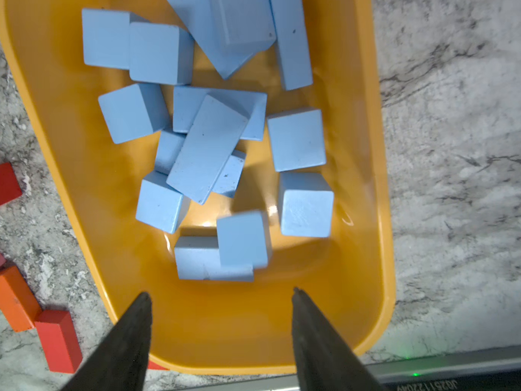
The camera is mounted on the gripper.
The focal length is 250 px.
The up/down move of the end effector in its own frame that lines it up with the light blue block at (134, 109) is 0.05 metres up.
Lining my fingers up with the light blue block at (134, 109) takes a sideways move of 0.06 metres to the left.
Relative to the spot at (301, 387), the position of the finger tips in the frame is higher.
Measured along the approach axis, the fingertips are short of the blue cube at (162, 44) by 0.09 metres.
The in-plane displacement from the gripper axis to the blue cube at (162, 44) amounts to 0.04 metres to the left and 0.08 metres up.
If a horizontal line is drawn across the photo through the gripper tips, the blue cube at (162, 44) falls above it.
